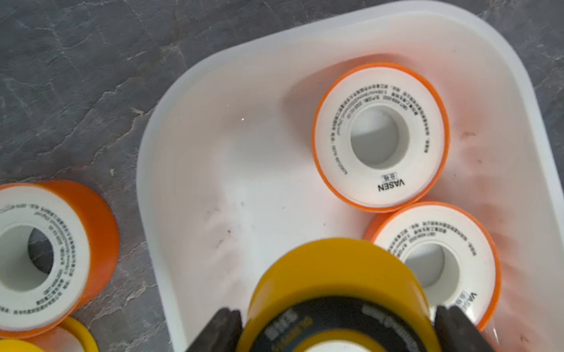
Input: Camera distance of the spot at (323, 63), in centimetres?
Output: Roughly 16.7cm from the viewpoint.
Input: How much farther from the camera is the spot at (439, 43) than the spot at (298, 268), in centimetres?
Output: The gap is 5.0cm.
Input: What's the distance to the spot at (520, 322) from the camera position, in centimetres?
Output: The camera is 17.0cm from the spot at (520, 322).
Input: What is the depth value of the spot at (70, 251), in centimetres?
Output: 19.6cm from the camera.
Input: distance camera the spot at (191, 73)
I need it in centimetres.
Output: Depth: 13.7cm.
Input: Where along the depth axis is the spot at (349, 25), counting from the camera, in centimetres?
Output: Somewhere near 12.8cm.
